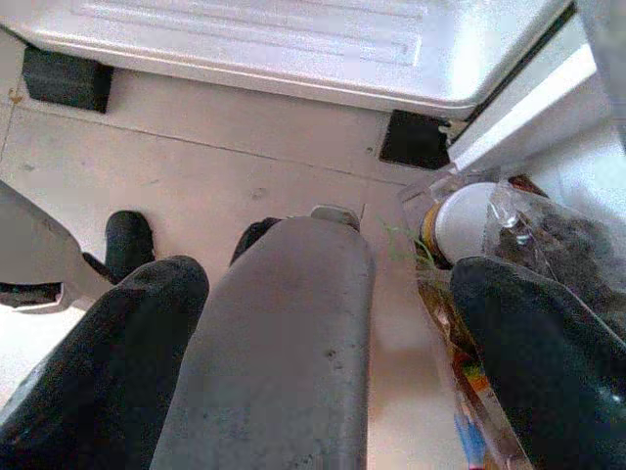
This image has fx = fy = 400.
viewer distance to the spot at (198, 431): 3.1 in
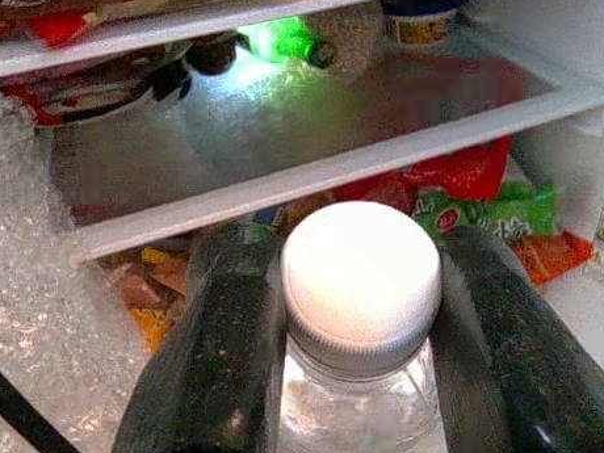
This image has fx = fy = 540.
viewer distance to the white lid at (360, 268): 3.3 in
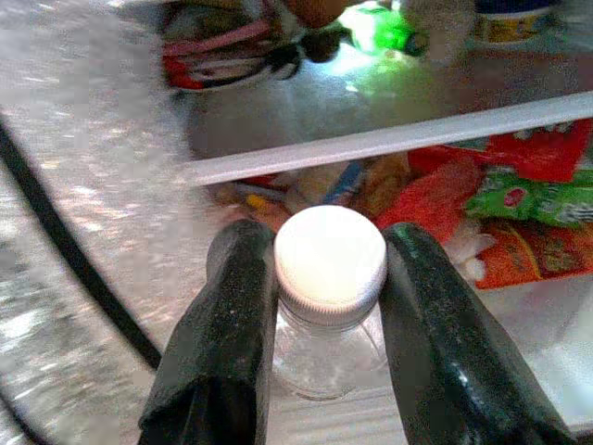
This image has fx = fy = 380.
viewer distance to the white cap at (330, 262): 3.4 in
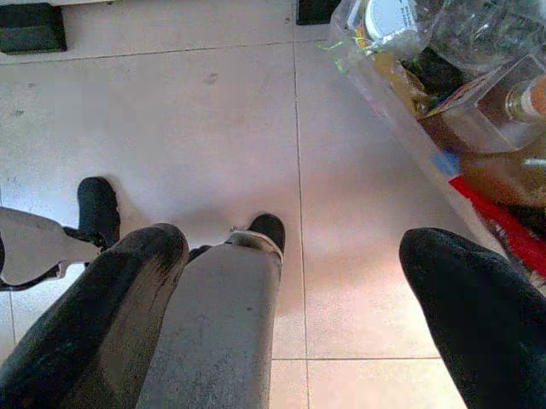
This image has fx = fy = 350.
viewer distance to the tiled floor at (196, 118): 23.9 in
